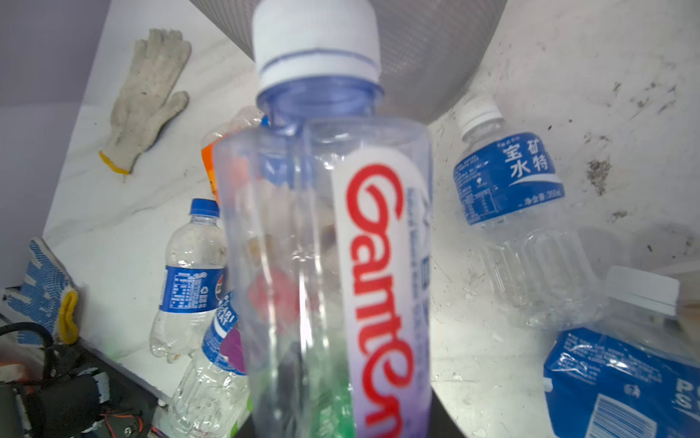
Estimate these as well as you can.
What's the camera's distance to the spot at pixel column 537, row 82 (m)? About 0.22 metres from the camera.
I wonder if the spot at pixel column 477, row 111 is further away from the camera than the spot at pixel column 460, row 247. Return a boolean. False
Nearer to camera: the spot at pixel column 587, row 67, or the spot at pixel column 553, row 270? The spot at pixel column 553, row 270 is nearer the lens.
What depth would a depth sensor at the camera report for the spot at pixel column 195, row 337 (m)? About 0.25 metres from the camera.
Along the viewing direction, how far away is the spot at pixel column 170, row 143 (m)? Depth: 0.36 metres.
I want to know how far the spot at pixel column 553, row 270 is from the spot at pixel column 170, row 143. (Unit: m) 0.46 metres or so.
